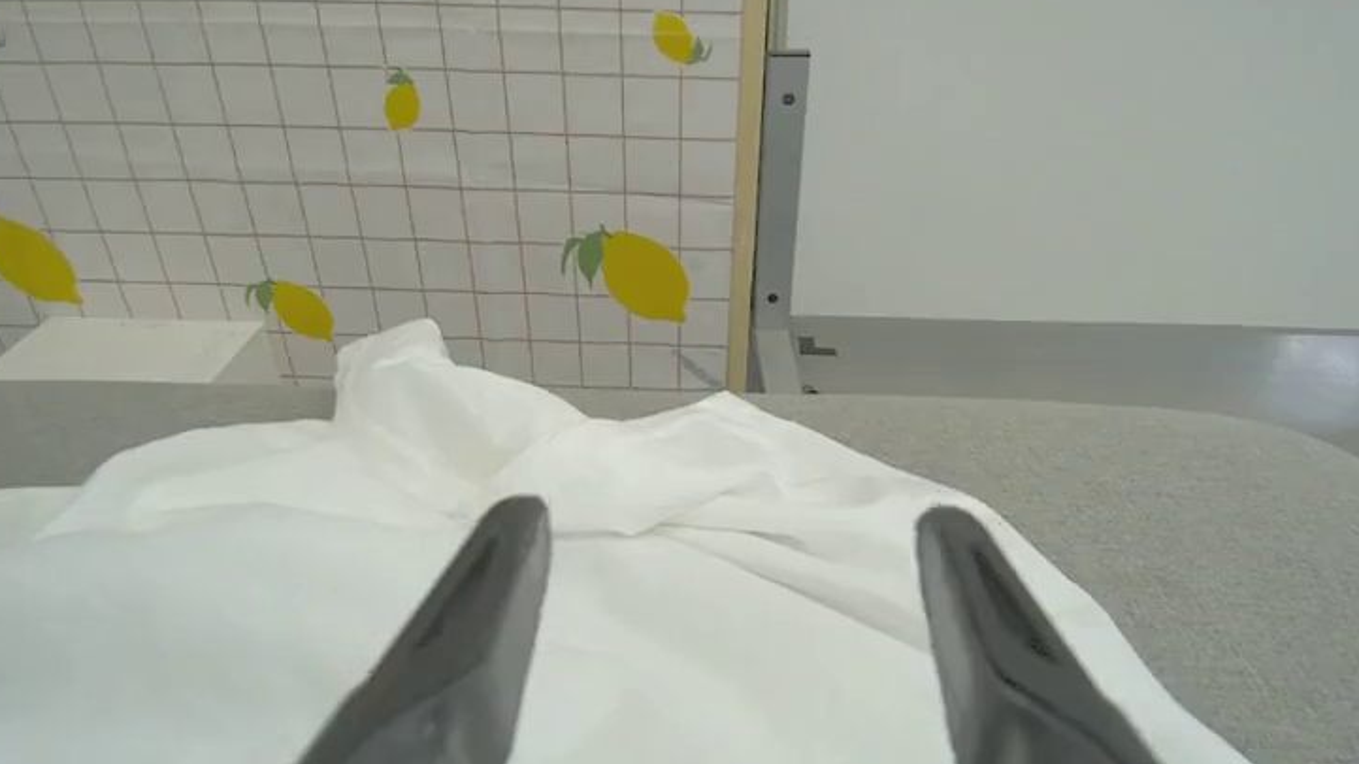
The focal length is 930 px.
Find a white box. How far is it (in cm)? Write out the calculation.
Pixel: (125, 348)
Endpoints: (10, 347), (272, 350)
Span in the image = √((272 - 10)² + (350 - 347)²) = 262 px
True span ≈ 24.4 cm
Distance = focal length × true span / span in the image = 930 × 24.4 / 262 = 86.6 cm
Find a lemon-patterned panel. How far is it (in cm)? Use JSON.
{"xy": [59, 49], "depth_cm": 77.3}
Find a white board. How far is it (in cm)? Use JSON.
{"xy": [1286, 49], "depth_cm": 91.9}
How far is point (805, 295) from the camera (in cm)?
107.3
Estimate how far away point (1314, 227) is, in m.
1.023
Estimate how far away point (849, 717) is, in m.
0.236
